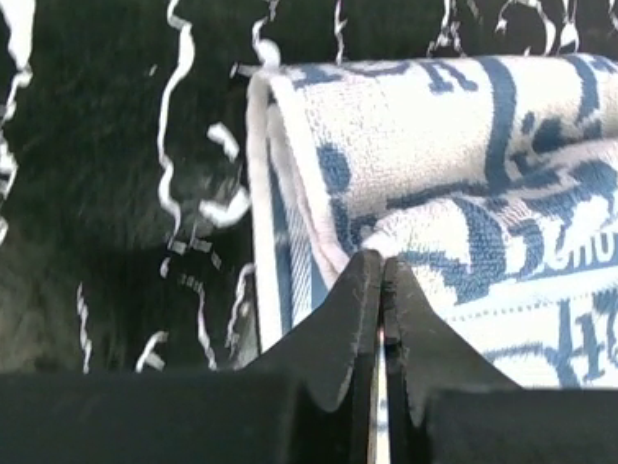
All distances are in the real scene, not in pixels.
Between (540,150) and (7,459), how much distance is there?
18.8cm

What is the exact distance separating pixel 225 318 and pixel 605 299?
14.4 cm

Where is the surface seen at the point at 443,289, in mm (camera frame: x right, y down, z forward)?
(32, 14, 152)

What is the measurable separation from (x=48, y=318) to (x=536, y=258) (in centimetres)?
13.0

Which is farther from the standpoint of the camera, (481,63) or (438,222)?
(481,63)

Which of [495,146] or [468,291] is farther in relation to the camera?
[495,146]

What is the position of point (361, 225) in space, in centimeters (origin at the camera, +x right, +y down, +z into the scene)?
(1.4, -0.2, 16.9)

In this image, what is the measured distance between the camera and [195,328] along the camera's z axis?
19.5cm

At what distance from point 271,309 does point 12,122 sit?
0.286 ft

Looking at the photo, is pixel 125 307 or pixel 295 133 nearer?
pixel 295 133

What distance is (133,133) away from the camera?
7.41 inches

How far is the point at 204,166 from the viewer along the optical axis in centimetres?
19.5

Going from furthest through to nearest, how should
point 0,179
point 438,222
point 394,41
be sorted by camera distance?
1. point 394,41
2. point 0,179
3. point 438,222

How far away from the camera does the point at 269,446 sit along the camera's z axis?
3.5 cm

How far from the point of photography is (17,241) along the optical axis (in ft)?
0.59

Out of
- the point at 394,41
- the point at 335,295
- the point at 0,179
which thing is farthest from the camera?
the point at 394,41

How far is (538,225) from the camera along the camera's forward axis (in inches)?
6.18

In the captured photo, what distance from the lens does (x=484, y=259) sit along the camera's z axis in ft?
0.50

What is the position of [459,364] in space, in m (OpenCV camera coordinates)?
(0.020, 0.017, 0.083)

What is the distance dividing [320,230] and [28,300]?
80mm

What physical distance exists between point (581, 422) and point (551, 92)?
0.610ft

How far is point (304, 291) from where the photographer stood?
18.8cm

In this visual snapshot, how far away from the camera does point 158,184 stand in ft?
0.63
